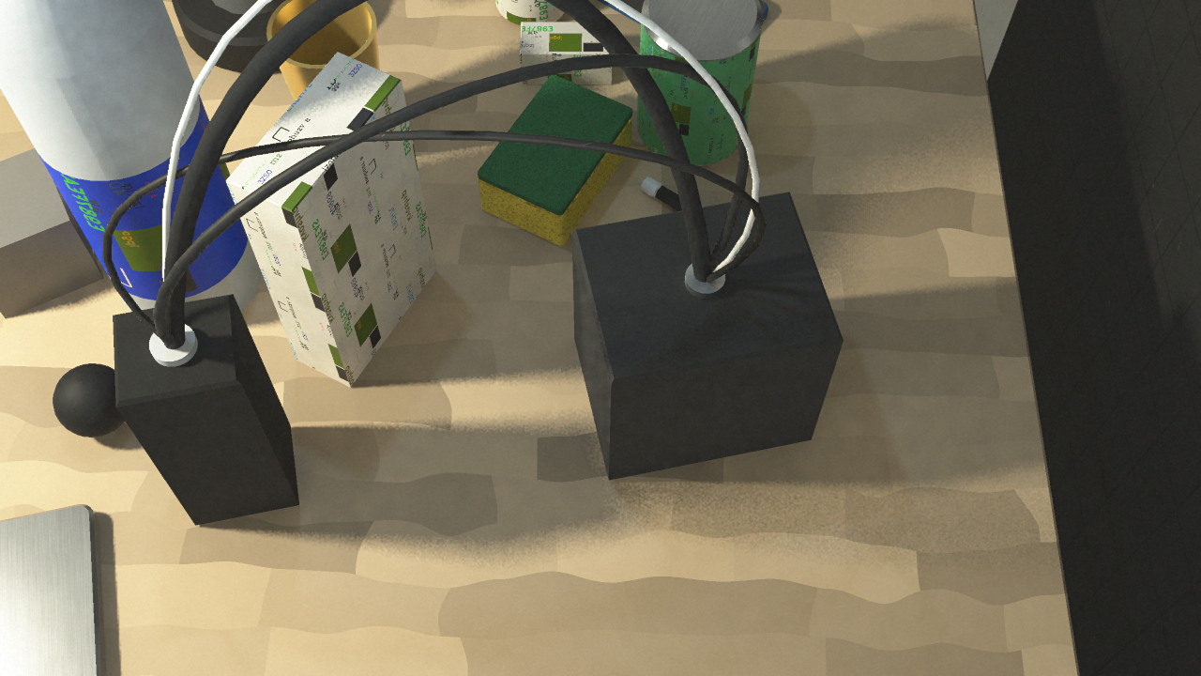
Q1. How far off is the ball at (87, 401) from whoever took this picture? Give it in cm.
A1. 74.0 cm.

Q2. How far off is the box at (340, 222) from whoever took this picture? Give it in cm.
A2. 68.6 cm.

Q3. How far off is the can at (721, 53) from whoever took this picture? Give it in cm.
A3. 78.4 cm.

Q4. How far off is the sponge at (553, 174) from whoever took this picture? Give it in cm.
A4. 82.4 cm.

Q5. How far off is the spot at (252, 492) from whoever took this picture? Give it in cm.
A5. 72.4 cm.

